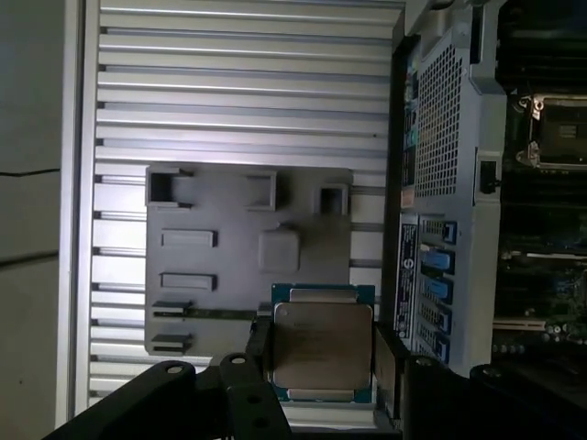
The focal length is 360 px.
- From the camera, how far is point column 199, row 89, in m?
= 0.388
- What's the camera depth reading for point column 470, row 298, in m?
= 0.221
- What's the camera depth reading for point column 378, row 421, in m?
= 0.388
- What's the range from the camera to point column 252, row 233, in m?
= 0.386
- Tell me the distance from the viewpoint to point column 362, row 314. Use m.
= 0.156
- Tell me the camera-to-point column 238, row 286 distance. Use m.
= 0.388
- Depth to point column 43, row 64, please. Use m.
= 1.222
